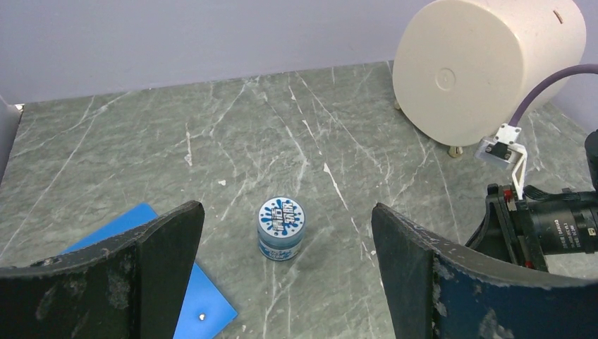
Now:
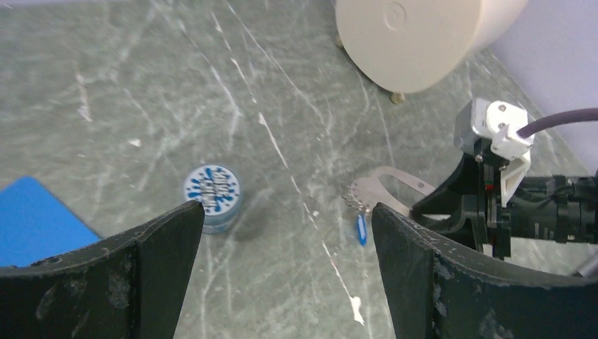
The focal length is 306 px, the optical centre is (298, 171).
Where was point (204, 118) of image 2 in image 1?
[277, 165]
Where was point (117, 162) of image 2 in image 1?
[207, 196]
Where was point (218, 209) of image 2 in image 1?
[285, 233]
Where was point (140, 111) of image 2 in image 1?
[228, 159]
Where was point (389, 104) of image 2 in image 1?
[447, 157]
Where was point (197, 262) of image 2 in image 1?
[262, 284]
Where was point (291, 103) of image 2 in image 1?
[352, 155]
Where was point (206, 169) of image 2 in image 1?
[278, 200]
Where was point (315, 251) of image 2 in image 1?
[372, 288]
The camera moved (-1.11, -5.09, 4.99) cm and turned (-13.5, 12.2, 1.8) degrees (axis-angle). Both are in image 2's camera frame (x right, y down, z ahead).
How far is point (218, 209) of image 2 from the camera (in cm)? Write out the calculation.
Match in image 1: (285, 233)
Lens distortion: small
Without the rotation = (285, 233) rotated by (13.5, -12.2, -1.8) degrees = (220, 162)
Shift in y = 162 - 209 = -47 px
Pixels from centre = 162 - 171 = -9 px
Depth = (focal length * move down - pixels from centre * move ahead) / shift = (306 * (-5.09) - (-9) * 4.99) / (-47) = (-1557.54 - (-44.91)) / (-47) = -1512.63 / (-47) = 32.2 cm
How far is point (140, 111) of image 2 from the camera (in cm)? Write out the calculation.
Match in image 1: (228, 159)
Lens distortion: small
Without the rotation = (228, 159) rotated by (13.5, -12.2, -1.8) degrees = (148, 84)
Shift in y = 84 - 111 = -27 px
Pixels from centre = 84 - 171 = -87 px
Depth = (focal length * move down - pixels from centre * move ahead) / shift = (306 * (-5.09) - (-87) * 4.99) / (-27) = (-1557.54 - (-434.13)) / (-27) = -1123.41 / (-27) = 41.6 cm
